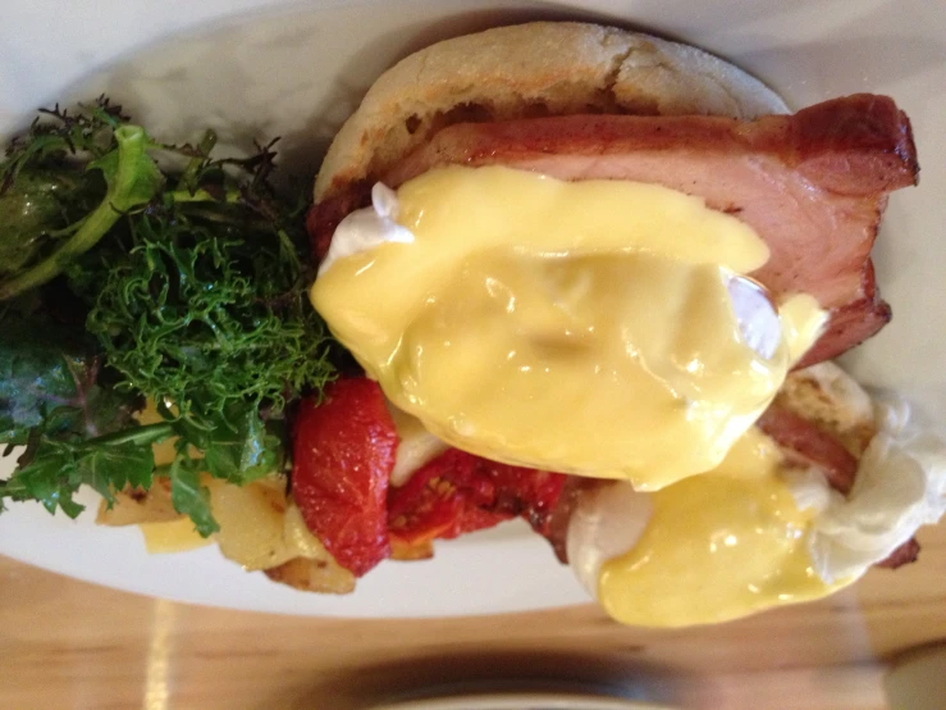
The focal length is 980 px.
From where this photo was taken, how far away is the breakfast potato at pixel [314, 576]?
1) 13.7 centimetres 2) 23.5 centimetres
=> 2) 23.5 centimetres
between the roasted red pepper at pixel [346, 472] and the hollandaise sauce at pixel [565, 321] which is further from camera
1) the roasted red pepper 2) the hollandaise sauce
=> 1) the roasted red pepper
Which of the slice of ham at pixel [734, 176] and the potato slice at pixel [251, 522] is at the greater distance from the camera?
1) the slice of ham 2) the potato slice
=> 2) the potato slice
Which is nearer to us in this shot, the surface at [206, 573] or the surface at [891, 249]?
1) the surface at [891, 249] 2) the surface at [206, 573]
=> 1) the surface at [891, 249]
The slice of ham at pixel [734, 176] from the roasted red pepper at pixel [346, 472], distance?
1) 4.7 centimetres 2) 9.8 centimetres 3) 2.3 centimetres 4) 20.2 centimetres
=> 2) 9.8 centimetres
